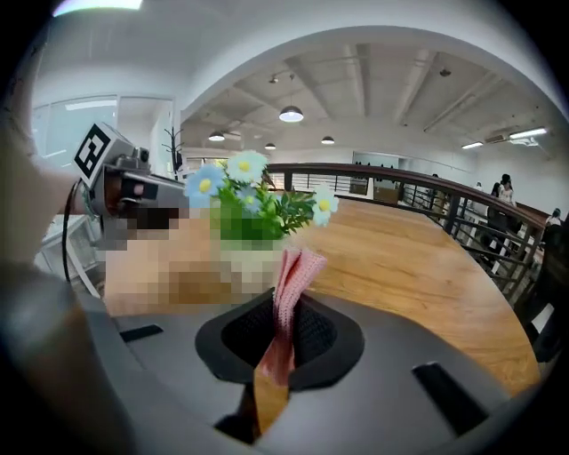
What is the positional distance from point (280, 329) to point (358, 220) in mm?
454

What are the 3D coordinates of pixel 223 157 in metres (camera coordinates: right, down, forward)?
(-2.628, -2.839, 5.090)

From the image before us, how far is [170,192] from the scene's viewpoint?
12.4 cm

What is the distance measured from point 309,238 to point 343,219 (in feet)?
0.63

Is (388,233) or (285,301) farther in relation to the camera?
(388,233)

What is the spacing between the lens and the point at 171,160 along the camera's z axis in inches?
63.48

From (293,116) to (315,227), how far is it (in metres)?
2.94

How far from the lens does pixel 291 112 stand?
2.19 metres

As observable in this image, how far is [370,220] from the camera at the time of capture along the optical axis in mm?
454

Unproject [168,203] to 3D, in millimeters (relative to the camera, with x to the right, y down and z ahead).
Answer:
(-138, -24, 129)

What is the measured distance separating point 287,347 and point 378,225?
47.2 centimetres

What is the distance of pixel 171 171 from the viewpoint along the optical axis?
169.0cm

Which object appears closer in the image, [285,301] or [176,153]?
[285,301]

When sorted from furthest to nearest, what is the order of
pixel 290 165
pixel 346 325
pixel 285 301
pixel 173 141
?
pixel 173 141 > pixel 290 165 > pixel 285 301 > pixel 346 325

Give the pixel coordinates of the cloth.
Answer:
[291,275]

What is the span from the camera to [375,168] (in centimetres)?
72.6

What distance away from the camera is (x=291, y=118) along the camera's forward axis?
2.38 m

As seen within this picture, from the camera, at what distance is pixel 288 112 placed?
2.19 m
